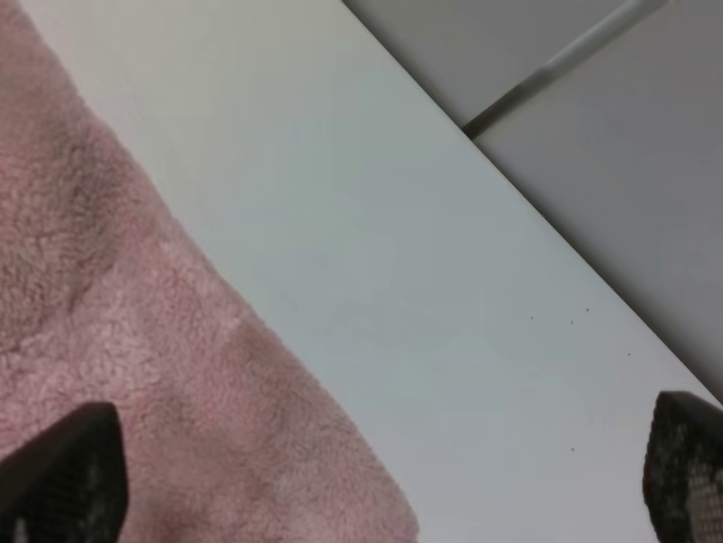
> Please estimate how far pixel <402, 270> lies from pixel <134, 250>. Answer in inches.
The direct distance between pixel <402, 270> and pixel <134, 250> works out to 3.7in.
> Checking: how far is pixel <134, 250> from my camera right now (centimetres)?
Looking through the camera, pixel <134, 250> is about 19.8cm away.
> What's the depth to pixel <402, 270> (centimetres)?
From the lens, pixel <402, 270> is about 24.8cm away.
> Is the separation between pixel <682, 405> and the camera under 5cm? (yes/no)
No
